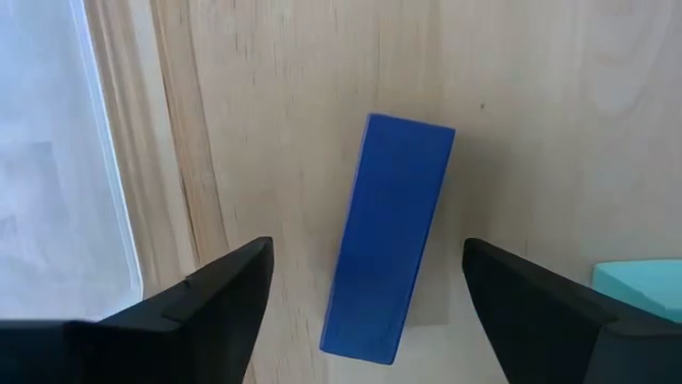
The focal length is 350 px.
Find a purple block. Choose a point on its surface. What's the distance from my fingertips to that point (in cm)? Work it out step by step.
Where the fingertips would meet: pixel (375, 255), depth ≈ 11.0 cm
Purple block: pixel (388, 237), depth ≈ 9.9 cm
Forward = object depth − fingertip depth = 9.9 − 11.0 = -1.1 cm
Right of the fingertips ≈ 0.3 cm
Down from the fingertips ≈ -0.7 cm
Total distance = √(forward² + right² + down²) = √((-1.1)² + 0.3² + (-0.7)²) = 1.3 cm
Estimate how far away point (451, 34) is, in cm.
10.3
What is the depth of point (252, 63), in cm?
10.7
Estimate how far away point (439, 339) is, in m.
0.125
